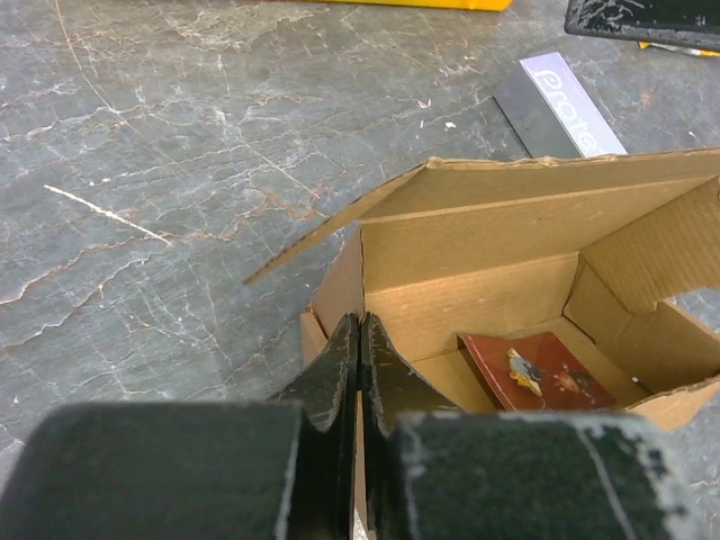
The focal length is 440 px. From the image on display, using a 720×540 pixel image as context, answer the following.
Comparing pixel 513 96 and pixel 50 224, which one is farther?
pixel 513 96

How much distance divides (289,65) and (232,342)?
0.19 m

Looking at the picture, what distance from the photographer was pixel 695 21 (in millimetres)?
116

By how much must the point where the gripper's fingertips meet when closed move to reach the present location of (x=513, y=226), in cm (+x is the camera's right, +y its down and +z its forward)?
(6.3, -3.8, 3.5)

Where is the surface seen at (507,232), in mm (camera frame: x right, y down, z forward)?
(60, -17, 188)

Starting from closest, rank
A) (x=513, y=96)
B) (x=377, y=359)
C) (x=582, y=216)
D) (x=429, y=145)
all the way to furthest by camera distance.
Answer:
(x=377, y=359)
(x=582, y=216)
(x=429, y=145)
(x=513, y=96)

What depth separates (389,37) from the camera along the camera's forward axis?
0.34 meters

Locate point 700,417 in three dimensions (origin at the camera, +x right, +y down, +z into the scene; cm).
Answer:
(23.1, 10.2, 30.3)

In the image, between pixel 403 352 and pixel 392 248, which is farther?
pixel 403 352

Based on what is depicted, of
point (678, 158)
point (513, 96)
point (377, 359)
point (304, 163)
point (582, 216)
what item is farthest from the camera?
point (513, 96)

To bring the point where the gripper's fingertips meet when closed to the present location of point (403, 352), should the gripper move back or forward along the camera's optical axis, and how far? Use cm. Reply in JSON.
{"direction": "forward", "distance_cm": 9.8}

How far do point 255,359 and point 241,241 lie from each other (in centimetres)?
6.6

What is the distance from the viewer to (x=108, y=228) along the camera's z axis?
22.8 centimetres

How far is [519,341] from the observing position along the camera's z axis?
0.27 metres

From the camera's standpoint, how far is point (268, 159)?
10.62 inches

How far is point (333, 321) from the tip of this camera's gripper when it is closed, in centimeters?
3.4

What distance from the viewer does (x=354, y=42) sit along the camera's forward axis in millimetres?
324

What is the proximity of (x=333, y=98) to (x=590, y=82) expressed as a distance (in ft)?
0.82

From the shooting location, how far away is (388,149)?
301 millimetres

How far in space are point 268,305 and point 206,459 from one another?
0.21m

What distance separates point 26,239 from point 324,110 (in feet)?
0.61

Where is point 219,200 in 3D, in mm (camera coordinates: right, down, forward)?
(-84, -40, 251)

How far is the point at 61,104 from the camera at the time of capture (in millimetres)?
242

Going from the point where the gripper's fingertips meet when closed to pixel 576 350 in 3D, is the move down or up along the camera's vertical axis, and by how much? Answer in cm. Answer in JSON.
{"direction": "down", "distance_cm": 3.0}

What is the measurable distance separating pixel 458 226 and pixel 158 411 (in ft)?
0.48

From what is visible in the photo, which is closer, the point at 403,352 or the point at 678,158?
the point at 678,158

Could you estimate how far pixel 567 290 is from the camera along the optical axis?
27.5 cm
